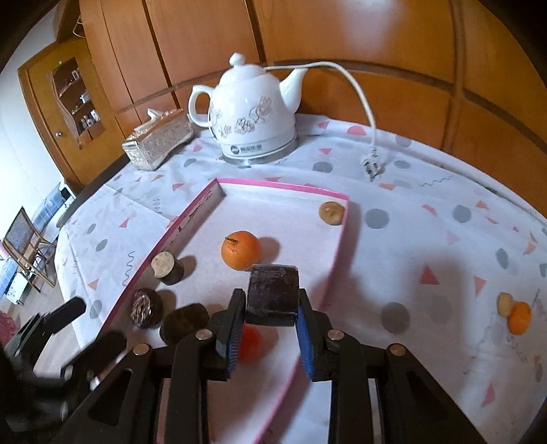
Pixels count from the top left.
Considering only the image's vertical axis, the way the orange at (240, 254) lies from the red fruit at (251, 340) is up.
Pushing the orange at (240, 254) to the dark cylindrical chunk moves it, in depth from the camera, closer
